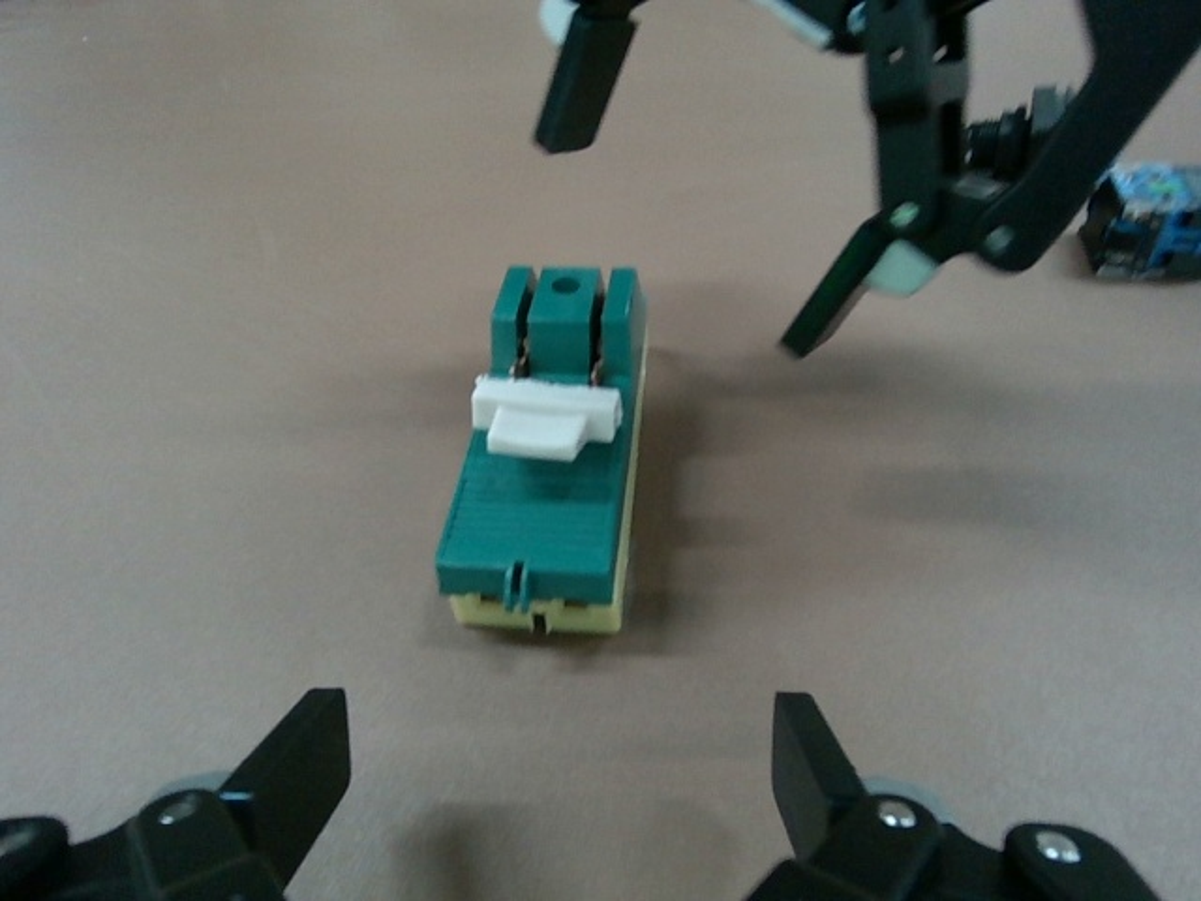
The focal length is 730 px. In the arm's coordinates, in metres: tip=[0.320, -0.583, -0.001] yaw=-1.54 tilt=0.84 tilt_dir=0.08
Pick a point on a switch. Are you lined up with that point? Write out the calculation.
Switch: at (545, 498)
Spot straight below the gripper: (564, 747)
Offset right in the image: about -0.003 m
Offset up in the image: about 0.051 m
Image right, in the arm's axes = (cos(yaw), sin(yaw)) = (cos(-1.54), sin(-1.54)) = (0.031, -1.000)
Image up, in the arm's axes = (-sin(yaw), cos(yaw)) = (1.000, 0.031)
Move = offset right * image right + offset up * image up = -0.003 * (0.031, -1.000) + 0.051 * (1.000, 0.031) = (0.051, 0.005) m
Target = tip + move = (0.320, -0.583) + (0.051, 0.005) = (0.371, -0.578) m
Length of the move = sqrt(0.051^2 + 0.005^2) = 0.051 m
Lined up (within 0.02 m)? 0.051 >= 0.02, so no
